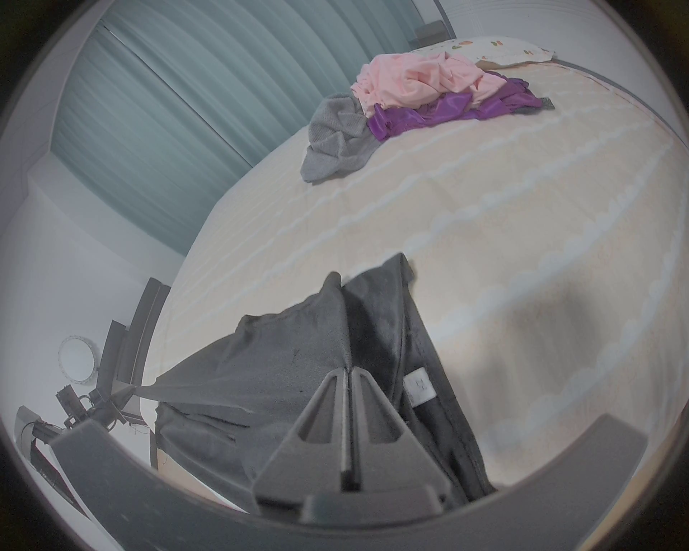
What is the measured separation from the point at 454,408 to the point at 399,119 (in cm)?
39.8

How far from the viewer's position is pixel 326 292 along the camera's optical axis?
0.508ft

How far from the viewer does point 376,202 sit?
21.3cm

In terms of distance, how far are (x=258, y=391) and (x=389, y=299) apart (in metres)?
0.150

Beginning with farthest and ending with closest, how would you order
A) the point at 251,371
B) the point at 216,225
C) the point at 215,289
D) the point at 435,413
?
the point at 216,225
the point at 215,289
the point at 251,371
the point at 435,413

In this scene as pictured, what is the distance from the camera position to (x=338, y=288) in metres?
0.154

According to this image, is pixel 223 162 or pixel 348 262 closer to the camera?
pixel 348 262

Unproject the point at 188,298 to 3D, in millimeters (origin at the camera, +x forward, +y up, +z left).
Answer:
(451, -69, 463)

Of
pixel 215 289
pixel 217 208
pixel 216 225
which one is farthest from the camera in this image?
pixel 217 208

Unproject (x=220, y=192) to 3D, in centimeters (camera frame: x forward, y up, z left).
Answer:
(142.7, 76.0, 113.8)

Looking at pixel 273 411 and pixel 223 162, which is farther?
pixel 223 162

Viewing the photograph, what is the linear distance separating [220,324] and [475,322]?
1.123 feet

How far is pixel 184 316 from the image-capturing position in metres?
0.414

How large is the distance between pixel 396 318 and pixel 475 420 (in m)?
0.081

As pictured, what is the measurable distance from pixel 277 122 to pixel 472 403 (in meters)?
1.636

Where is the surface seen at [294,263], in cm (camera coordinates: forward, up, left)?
(23.6, 1.5, 6.4)

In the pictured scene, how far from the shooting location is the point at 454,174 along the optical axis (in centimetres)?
17.1

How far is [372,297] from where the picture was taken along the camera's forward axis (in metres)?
0.139

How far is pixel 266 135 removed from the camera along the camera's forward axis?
3.686 feet

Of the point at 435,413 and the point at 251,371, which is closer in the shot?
the point at 435,413

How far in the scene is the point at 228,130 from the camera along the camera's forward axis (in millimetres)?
1031

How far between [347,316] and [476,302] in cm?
9.4

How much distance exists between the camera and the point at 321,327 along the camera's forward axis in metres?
0.145
